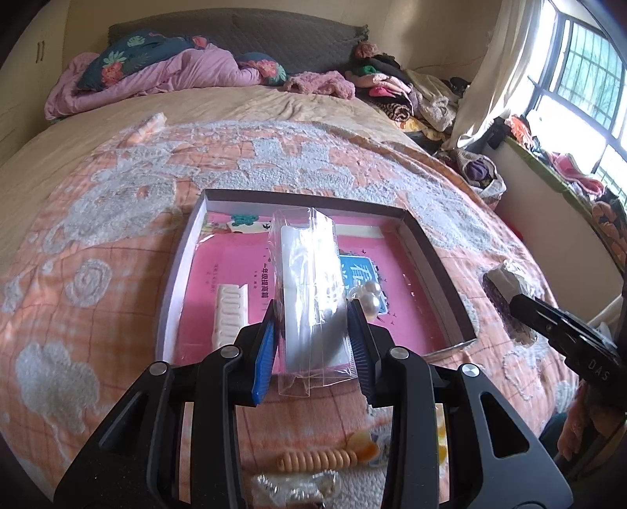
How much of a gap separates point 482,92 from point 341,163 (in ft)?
5.145

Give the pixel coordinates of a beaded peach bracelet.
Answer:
(318, 458)

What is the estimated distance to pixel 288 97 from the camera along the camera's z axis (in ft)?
3.169

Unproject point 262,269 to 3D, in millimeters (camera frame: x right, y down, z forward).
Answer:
(-54, 21, 258)

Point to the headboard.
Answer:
(287, 40)

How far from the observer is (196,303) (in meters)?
0.212

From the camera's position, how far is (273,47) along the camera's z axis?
4.255 ft

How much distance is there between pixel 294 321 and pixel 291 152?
46.9cm

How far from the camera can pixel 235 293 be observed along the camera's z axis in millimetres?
190

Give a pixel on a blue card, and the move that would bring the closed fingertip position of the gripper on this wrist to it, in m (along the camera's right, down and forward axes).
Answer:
(358, 274), offset (0.054, -0.005, 0.150)

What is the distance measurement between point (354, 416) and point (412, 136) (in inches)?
66.40

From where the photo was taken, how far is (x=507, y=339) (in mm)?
247

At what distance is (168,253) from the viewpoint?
237 millimetres

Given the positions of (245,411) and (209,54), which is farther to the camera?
(209,54)

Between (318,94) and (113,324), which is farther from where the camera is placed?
(318,94)

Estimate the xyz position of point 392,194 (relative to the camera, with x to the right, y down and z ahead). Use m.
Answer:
(0.158, -0.111, 0.456)

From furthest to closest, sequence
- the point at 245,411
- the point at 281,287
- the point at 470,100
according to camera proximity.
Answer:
1. the point at 470,100
2. the point at 245,411
3. the point at 281,287

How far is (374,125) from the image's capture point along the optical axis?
870 millimetres

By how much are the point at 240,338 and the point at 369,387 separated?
1.99 inches

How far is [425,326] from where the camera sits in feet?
0.813

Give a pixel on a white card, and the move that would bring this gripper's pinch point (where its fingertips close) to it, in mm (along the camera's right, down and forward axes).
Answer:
(310,281), offset (-1, -20, -21)
